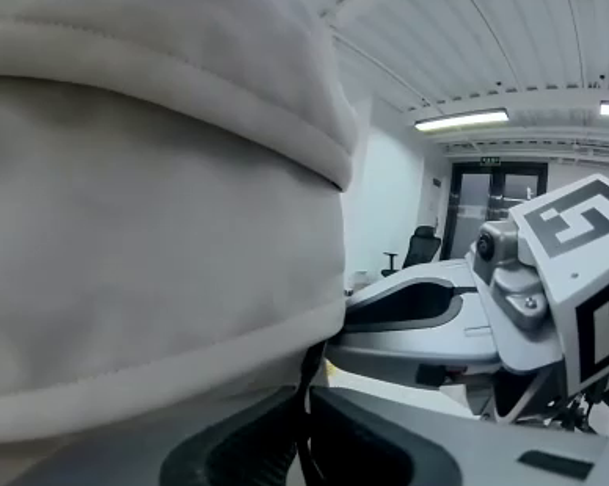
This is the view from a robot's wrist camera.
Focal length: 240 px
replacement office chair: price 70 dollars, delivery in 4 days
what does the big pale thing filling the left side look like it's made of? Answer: stitched fabric or leather
camera to the spot at (109, 206) longer than camera to the spot at (320, 215)? (Y/N) Answer: N
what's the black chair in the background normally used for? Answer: sitting on
In this photo, does the dark doorway located at (498, 187) lie less than 2 m from the point the shot was taken from? (Y/N) Answer: N
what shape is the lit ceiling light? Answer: a long, thin rectangle
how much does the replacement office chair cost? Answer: the replacement office chair costs 70 dollars.
